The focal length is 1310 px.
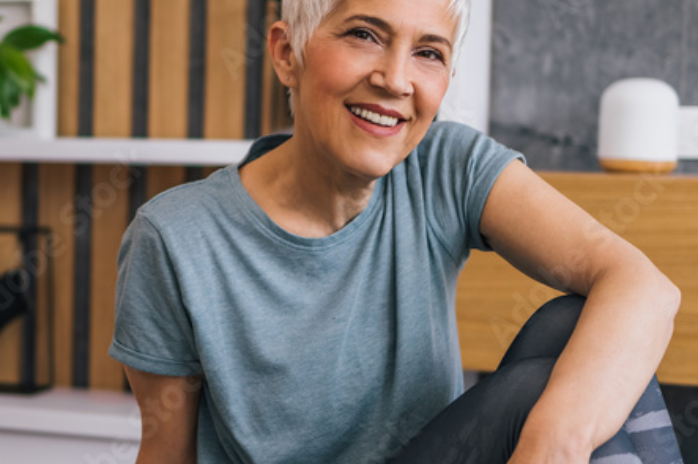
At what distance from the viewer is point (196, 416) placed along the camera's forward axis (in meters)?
1.44

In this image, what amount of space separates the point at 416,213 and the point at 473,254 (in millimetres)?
1087

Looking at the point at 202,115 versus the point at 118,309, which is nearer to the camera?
the point at 118,309

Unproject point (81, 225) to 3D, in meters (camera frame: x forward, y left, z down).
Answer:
(3.04, 0.63, -0.01)

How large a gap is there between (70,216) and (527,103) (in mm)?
1082

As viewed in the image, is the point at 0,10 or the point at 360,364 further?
the point at 0,10

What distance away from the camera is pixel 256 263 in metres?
1.40

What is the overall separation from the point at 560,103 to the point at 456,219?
1402 millimetres

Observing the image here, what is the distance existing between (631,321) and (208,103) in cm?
186

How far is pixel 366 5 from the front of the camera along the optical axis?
129 cm

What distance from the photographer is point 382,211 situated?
1438 millimetres

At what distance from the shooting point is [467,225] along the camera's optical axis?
1454 millimetres

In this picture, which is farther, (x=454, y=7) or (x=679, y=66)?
(x=679, y=66)

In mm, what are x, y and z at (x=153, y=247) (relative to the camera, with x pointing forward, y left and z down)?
(1373, 206, 17)

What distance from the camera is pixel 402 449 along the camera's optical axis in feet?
4.42

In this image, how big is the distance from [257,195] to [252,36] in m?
1.56

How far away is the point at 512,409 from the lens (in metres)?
1.19

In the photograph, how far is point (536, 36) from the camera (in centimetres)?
279

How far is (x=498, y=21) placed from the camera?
2.81 meters

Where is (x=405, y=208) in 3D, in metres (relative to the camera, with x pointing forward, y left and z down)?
(1.44, -0.06, -0.03)

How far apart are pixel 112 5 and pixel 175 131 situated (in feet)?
1.09
